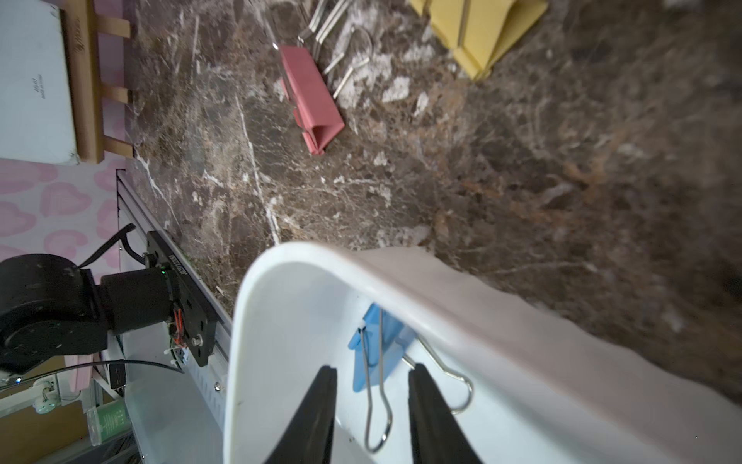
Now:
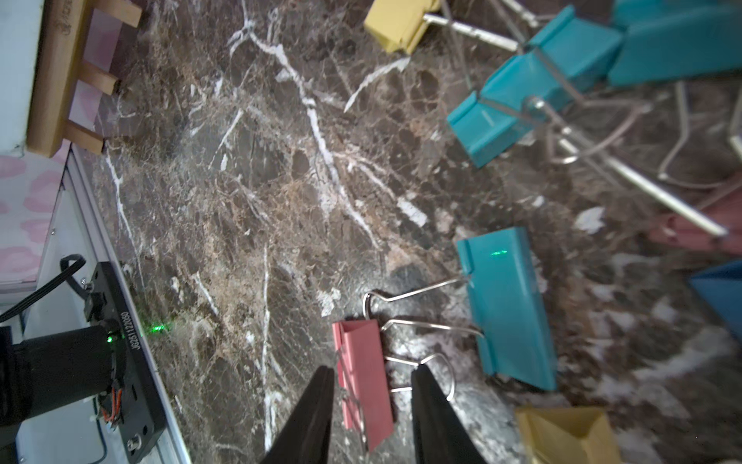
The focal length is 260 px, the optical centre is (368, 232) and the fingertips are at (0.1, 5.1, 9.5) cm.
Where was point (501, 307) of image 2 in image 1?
out of view
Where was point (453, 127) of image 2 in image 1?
out of view
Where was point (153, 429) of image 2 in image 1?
[207, 321]
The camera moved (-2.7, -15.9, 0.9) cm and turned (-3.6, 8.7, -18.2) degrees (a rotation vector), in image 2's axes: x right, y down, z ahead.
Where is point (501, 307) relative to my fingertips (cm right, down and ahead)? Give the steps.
In image 1: out of view, so can't triangulate
Depth: about 9.6 cm
Right of the camera: about 4.9 cm
Down from the camera: about 2.6 cm
From the fingertips = (right, down, depth) - fingertips = (4.9, 2.6, 9.6) - (0.1, 5.1, 9.5) = (4.8, -2.5, 0.1) cm
Between the fingers? no
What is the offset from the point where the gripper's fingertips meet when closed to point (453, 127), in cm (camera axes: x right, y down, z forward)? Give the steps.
In image 1: out of view, so can't triangulate
Depth: about 11.2 cm
Right of the camera: about 3.7 cm
Down from the camera: about -4.3 cm
From the fingertips = (right, down, depth) - fingertips = (3.7, -4.3, 11.2) - (0.1, 5.1, 9.5) = (3.6, -9.4, 1.7) cm
Between the fingers? no
